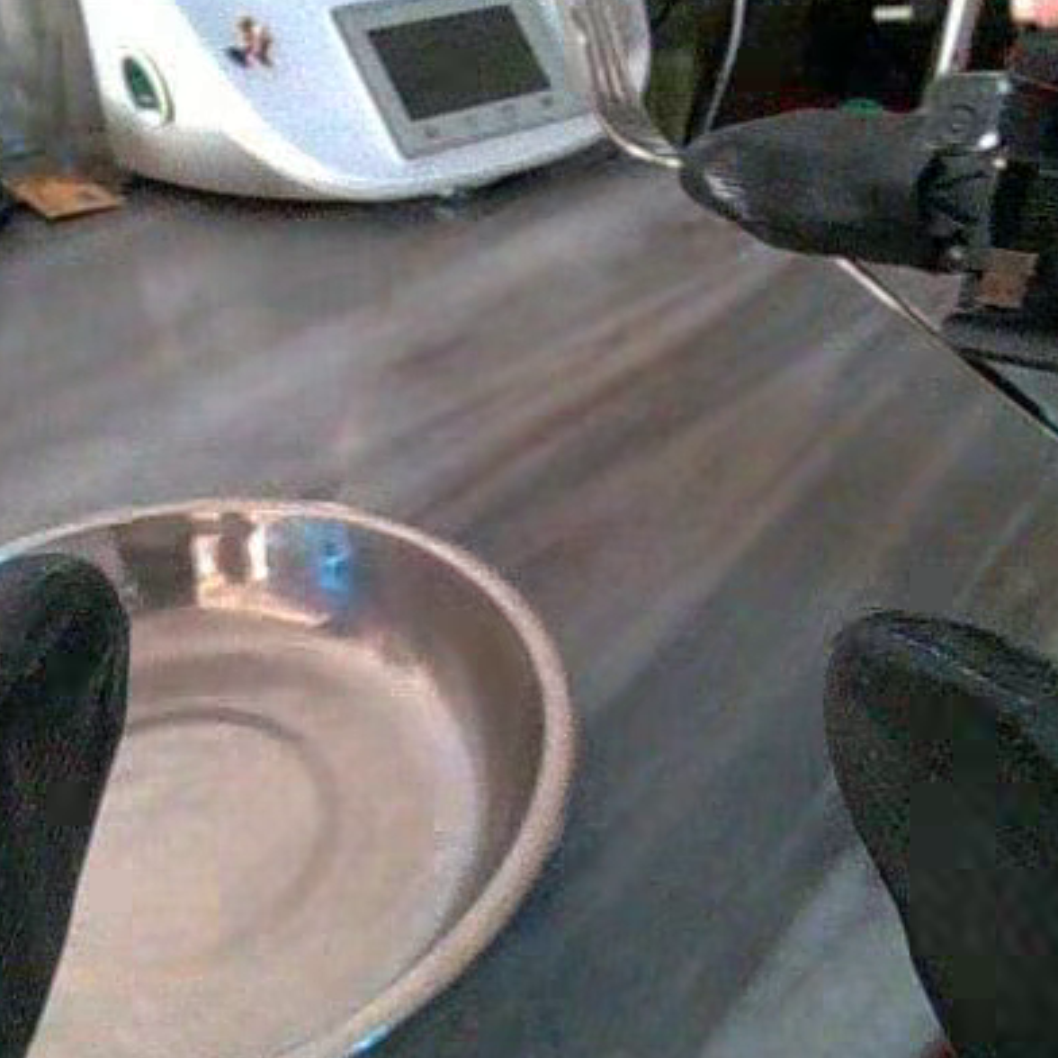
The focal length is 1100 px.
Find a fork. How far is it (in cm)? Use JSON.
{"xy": [597, 52], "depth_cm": 57.7}
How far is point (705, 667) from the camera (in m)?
0.246
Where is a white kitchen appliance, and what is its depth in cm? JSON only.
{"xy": [365, 60], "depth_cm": 52.1}
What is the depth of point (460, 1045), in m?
0.176
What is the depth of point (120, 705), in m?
0.101
